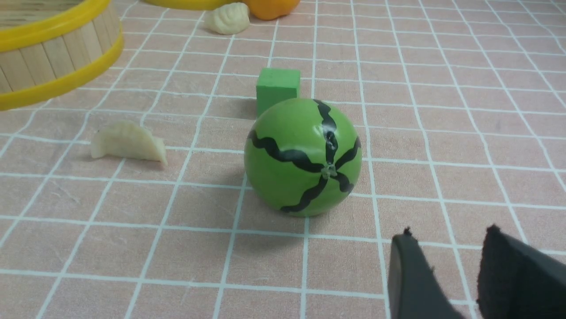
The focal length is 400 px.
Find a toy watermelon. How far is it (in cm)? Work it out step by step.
Location: (301, 152)
Endpoints: (296, 216), (308, 98)
Apparent span = sqrt((308 - 296)^2 + (216 - 98)^2) = 119 px
Physical span ≈ 7.5 cm
Distance = focal length * physical span / apparent span = 400 * 7.5 / 119 = 25.2 cm
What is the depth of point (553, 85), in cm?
42.1
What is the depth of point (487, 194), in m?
0.304
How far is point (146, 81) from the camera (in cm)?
41.2
